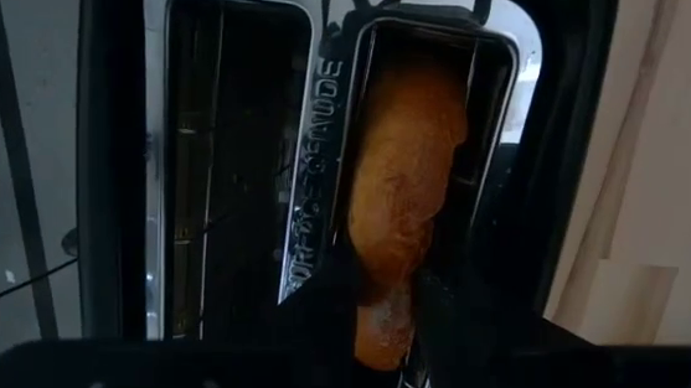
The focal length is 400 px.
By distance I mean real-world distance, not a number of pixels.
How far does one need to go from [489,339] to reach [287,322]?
0.031 metres

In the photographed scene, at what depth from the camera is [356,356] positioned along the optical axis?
0.100 m

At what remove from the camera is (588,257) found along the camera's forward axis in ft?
0.802

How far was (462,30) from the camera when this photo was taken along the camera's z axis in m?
0.077

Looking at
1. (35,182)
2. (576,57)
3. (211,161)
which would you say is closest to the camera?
(576,57)

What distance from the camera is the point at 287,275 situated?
0.327ft

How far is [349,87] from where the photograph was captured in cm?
8.4

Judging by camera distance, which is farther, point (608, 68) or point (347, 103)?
point (608, 68)

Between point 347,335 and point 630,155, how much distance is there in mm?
229

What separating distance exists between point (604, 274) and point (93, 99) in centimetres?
27.8

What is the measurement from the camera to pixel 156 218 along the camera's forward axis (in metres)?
0.098

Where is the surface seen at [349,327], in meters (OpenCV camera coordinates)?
(0.001, 0.024, 0.071)

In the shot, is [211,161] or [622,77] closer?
[211,161]

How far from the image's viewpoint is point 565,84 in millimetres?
77

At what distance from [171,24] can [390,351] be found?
0.089 m

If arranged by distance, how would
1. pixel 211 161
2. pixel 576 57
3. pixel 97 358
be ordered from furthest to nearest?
pixel 211 161 > pixel 576 57 > pixel 97 358

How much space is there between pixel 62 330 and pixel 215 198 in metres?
1.791

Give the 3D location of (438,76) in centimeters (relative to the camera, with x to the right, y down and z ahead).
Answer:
(2.0, -2.6, 8.7)

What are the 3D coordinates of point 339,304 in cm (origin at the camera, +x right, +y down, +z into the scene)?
(-0.1, 1.9, 7.1)

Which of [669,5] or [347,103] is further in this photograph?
[669,5]

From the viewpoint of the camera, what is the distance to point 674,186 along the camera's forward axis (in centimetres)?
22.6

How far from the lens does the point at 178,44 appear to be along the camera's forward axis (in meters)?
0.086
